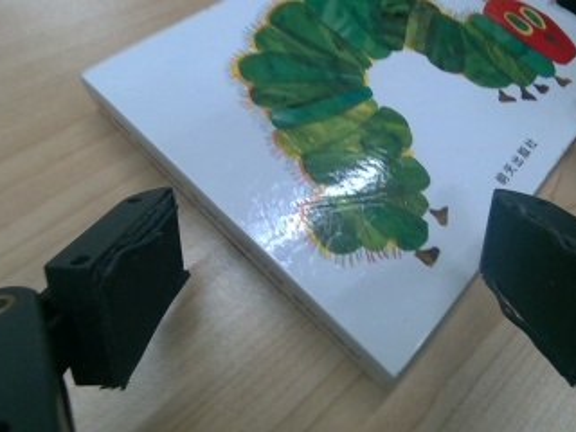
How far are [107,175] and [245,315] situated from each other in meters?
0.065

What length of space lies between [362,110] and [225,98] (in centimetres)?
4.4

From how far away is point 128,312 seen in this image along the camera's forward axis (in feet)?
0.249

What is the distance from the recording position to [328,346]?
0.109 meters

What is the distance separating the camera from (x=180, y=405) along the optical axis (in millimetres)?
101

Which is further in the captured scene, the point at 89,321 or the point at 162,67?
the point at 162,67

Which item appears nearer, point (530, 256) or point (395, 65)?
point (530, 256)

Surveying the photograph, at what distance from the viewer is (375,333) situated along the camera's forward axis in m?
0.096

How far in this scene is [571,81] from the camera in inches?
5.77

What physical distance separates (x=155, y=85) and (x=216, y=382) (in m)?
0.091

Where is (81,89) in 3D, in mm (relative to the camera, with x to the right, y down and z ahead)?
(-74, -46, 144)

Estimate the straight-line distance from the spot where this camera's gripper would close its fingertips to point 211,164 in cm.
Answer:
4.4

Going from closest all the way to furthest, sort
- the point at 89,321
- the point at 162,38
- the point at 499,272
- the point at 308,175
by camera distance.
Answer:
1. the point at 89,321
2. the point at 499,272
3. the point at 308,175
4. the point at 162,38

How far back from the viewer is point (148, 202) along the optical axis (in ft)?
0.291

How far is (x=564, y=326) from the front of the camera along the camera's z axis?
7.0 cm

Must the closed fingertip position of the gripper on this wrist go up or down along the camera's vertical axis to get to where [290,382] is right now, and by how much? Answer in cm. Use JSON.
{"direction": "down", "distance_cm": 3.7}

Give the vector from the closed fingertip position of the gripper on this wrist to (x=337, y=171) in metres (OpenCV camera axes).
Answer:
(-0.001, -0.021, 0.003)

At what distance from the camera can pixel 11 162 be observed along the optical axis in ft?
0.423

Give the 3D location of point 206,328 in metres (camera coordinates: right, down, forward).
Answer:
(-0.023, 0.031, 0.110)

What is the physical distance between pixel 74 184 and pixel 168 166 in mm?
33

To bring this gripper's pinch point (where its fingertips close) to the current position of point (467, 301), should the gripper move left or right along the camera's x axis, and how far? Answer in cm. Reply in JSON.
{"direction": "right", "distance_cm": 4.0}

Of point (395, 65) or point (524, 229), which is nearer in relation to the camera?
point (524, 229)

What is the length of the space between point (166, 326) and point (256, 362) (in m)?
0.027

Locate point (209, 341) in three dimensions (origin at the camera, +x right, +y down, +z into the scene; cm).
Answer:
(-2.1, 3.4, 10.8)

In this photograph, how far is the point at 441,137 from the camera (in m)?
0.126

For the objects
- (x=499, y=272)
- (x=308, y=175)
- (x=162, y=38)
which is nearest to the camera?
(x=499, y=272)

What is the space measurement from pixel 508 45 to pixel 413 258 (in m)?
0.108
